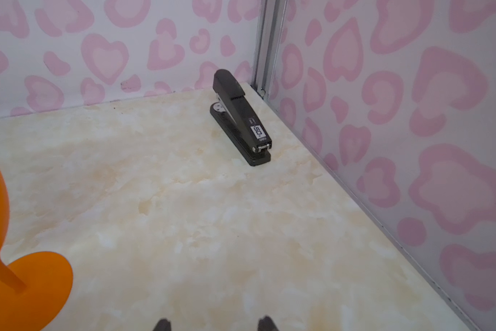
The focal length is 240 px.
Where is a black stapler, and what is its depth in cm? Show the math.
Location: (232, 112)
Endpoints: (214, 78), (262, 163)
Apparent span = sqrt((262 - 214)^2 + (163 - 78)^2) = 98 px
Physical span: about 14.6 cm
Distance from the camera = focal length * physical span / apparent span = 240 * 14.6 / 98 = 35.8 cm
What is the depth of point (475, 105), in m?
0.223
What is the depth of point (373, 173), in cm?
33.5
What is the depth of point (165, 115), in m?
0.402
